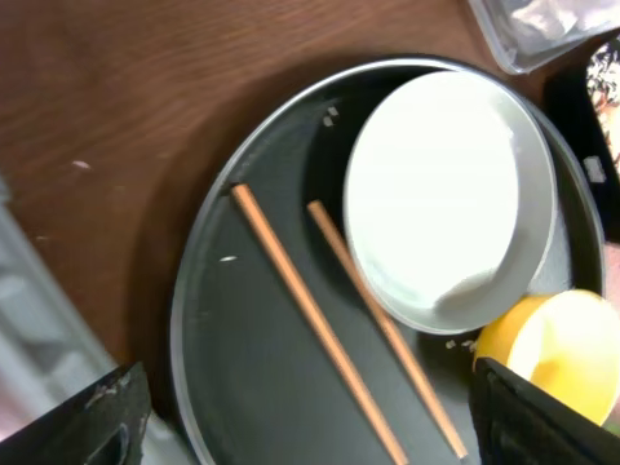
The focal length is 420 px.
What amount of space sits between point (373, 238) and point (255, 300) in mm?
94

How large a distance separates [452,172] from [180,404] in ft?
0.811

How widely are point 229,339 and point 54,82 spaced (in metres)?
0.178

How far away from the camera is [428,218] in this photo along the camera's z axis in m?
0.315

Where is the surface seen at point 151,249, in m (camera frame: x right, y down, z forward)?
(-0.094, 0.010, 0.249)

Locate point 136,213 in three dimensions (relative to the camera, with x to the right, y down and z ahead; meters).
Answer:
(-0.102, -0.011, 0.245)

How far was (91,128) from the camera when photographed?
23.6cm

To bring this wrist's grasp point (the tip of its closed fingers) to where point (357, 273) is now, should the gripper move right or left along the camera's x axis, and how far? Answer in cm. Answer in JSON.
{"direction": "right", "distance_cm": 3.3}

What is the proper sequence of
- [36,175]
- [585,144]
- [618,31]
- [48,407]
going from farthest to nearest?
[618,31], [585,144], [36,175], [48,407]

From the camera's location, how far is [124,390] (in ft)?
0.273

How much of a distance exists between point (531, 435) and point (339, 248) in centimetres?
22.0

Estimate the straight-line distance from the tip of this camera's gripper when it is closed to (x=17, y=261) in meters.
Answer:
0.152

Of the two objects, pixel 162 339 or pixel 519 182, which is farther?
pixel 519 182

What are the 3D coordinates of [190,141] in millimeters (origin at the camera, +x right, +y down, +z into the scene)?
(-73, -55, 255)

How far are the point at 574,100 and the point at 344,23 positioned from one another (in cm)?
20.3

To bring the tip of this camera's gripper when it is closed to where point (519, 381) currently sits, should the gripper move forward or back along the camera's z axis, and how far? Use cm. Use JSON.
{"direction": "back", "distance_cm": 1.7}

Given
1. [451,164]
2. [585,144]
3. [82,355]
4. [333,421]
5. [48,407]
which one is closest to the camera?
[48,407]

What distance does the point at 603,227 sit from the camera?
373mm

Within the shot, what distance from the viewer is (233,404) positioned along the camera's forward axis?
26.8 centimetres

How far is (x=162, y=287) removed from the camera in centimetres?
25.2

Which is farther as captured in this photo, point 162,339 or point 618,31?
point 618,31

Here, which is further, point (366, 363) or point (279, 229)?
point (366, 363)

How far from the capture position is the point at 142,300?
9.76 inches

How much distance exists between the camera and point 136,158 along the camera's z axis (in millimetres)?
245

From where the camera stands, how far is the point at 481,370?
0.090 metres

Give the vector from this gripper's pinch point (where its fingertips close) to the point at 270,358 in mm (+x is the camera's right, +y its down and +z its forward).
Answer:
(-25, 49, 181)

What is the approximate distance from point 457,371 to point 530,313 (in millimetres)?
71
